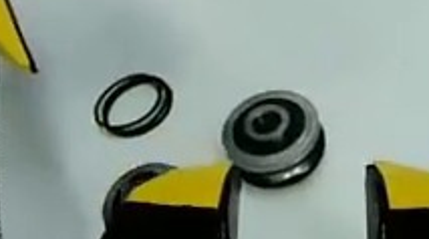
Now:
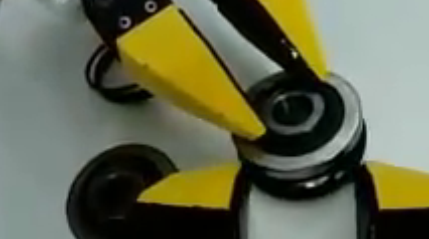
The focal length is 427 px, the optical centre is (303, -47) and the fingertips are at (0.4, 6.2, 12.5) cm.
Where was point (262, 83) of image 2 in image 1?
[245, 103]
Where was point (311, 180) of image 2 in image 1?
[286, 174]
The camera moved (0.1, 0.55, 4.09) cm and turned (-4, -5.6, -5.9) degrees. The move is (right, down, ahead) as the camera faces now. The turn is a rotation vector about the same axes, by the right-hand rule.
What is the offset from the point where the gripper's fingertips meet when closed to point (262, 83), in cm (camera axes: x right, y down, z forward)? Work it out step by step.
Same point in image 1: (245, 103)
Lens distortion: too large to triangulate
Depth ≈ 13.7 cm
Right of the camera = (x − centre x) × depth / focal length = (262 − 303) × 13.7 / 427 = -1.3 cm
Down from the camera = (y − centre y) × depth / focal length = (83 − (-47)) × 13.7 / 427 = 4.2 cm
Offset = (right, down, depth) − fingertips = (-1.3, 4.2, 13.7) − (0.4, 6.2, 12.5) = (-1.7, -2.0, 1.2) cm
Between the fingers? no
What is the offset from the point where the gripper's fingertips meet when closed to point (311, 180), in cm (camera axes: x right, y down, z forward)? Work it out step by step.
Same point in image 1: (286, 174)
Lens distortion: noticeable, but triangulation still works here
Corrected for the turn = (286, 174) rotated by (4, 5.6, 5.9) degrees = (307, 137)
Parallax in y = 137 − 180 = -43 px
Pixels from centre = 137 − (-47) = 184 px
Depth = (focal length × move down − pixels from centre × move ahead) / parallax = (427 × 0.55 − 184 × 4.09) / (-43) = (234.85 − 752.56) / (-43) = -517.71 / (-43) = 12.0 cm
Right of the camera ≈ 0.2 cm
Down from the camera ≈ 7.1 cm
Offset = (right, down, depth) − fingertips = (0.2, 7.1, 12.0) − (0.4, 6.2, 12.5) = (-0.2, 0.9, -0.5) cm
Between the fingers? yes
